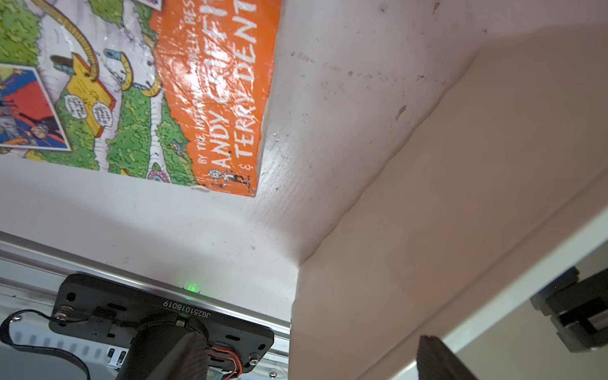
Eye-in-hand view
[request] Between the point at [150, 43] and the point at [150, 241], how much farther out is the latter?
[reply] 0.116 m
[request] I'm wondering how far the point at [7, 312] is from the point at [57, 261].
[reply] 0.077 m
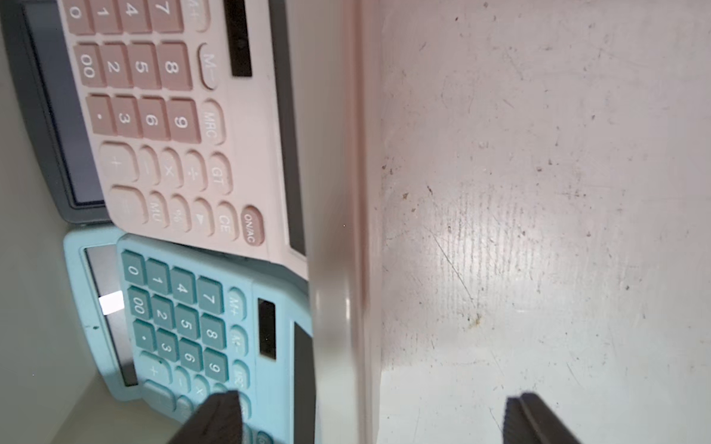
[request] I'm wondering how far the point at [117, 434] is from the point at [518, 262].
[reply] 0.268 m
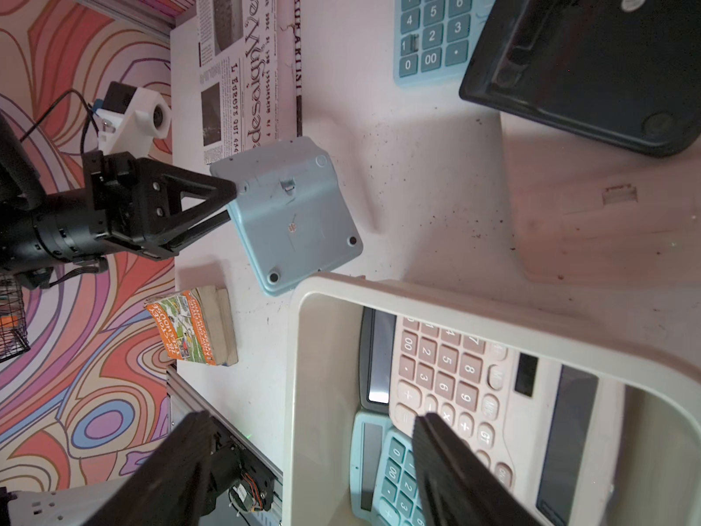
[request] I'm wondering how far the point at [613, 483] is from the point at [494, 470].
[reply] 0.064 m
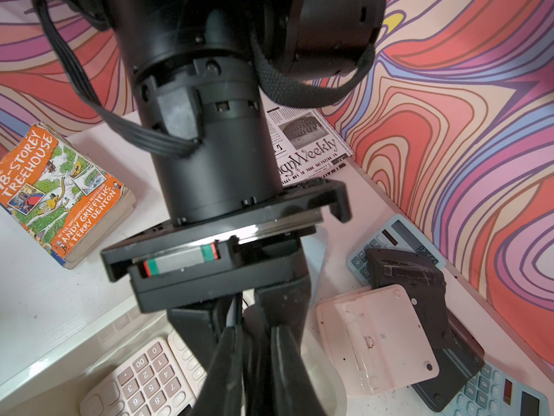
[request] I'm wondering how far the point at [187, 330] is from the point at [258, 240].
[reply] 0.055 m
